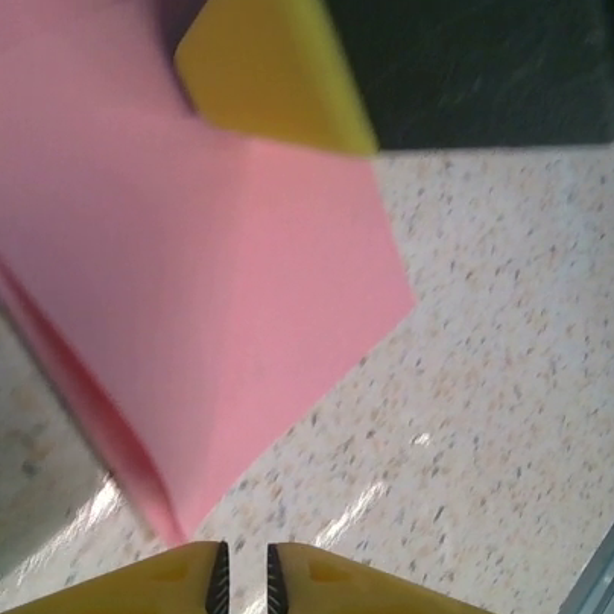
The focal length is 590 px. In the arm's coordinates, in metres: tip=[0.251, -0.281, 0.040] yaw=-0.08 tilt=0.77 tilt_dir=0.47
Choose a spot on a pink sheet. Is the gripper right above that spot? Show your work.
Pink sheet: pixel (195, 274)
Going straight down, the gripper lands at: (149, 514)
Gap right in the image: about 0.010 m
Gap up in the image: about 0.047 m
Image right, in the arm's axes = (cos(yaw), sin(yaw)) = (cos(-0.08), sin(-0.08)) = (0.997, -0.080)
Image up, in the arm's axes = (-sin(yaw), cos(yaw)) = (0.080, 0.997)
Move = gap right * image right + gap up * image up = 0.010 * (0.997, -0.080) + 0.047 * (0.080, 0.997) = (0.014, 0.046) m
Target = tip + move = (0.251, -0.281) + (0.014, 0.046) = (0.265, -0.235) m
Length of the move = sqrt(0.014^2 + 0.046^2) = 0.048 m
Lined up (within 0.02 m)? 0.048 >= 0.02, so no
